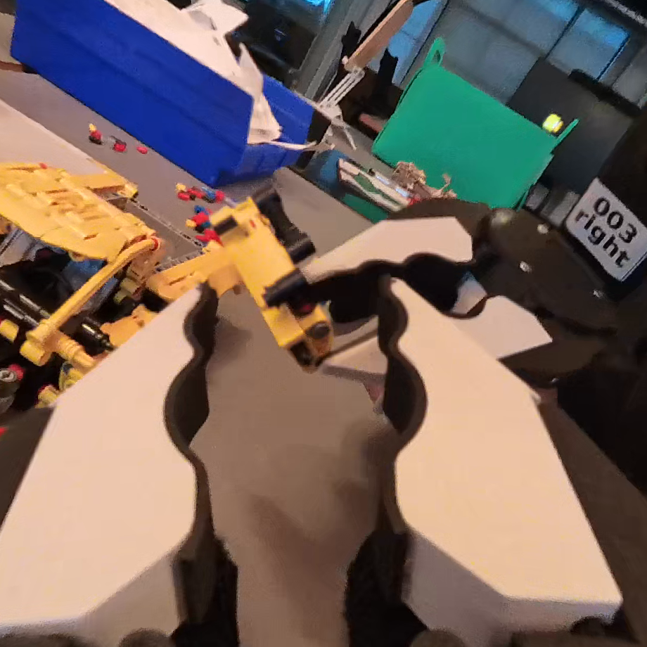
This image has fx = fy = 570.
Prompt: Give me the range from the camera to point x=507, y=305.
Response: 22.6 centimetres, roughly.

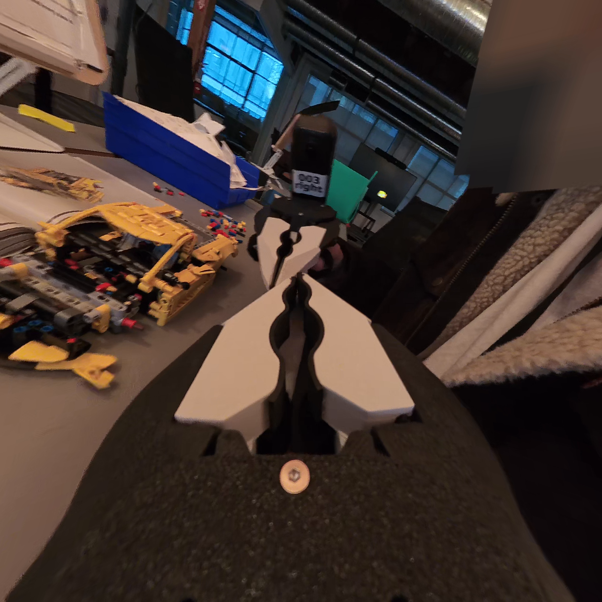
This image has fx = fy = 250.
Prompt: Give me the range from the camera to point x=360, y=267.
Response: 39.0 centimetres, roughly.

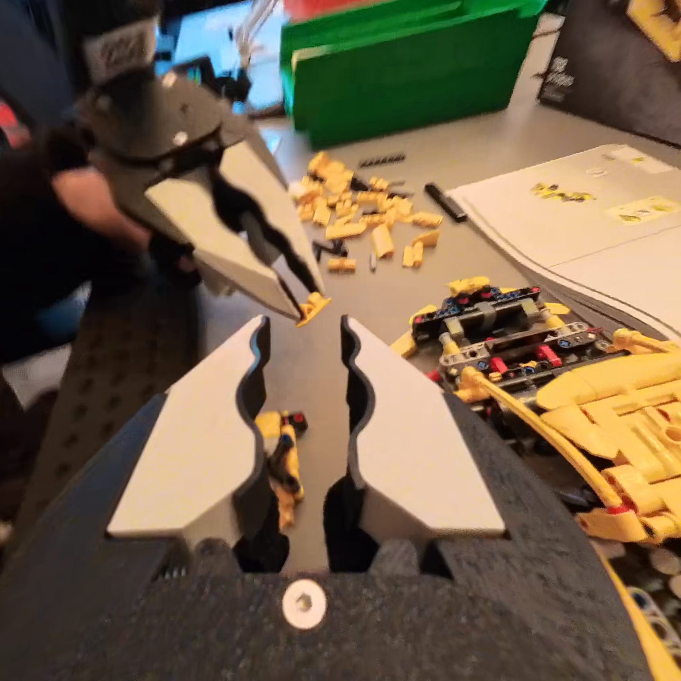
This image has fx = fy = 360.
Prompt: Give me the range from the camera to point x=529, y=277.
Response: 29.3 centimetres, roughly.

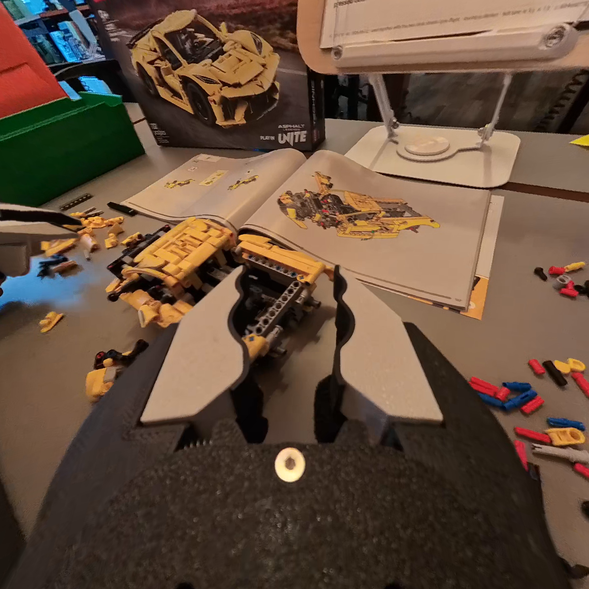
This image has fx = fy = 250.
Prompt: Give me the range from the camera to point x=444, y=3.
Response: 22.7 centimetres, roughly.

